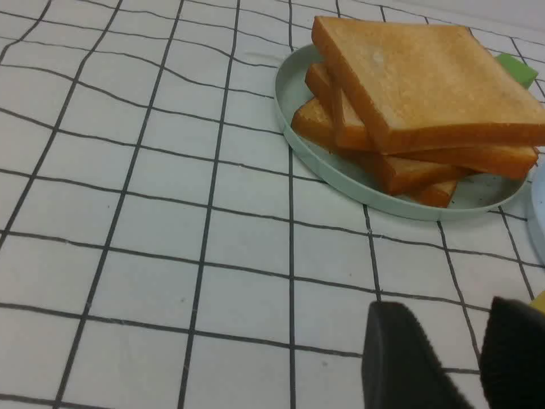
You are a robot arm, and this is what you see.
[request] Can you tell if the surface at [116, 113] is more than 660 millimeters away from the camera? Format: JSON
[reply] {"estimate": false}
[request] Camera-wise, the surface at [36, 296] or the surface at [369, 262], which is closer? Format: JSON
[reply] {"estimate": "surface at [36, 296]"}
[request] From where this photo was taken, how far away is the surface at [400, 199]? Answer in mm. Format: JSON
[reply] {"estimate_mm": 327}
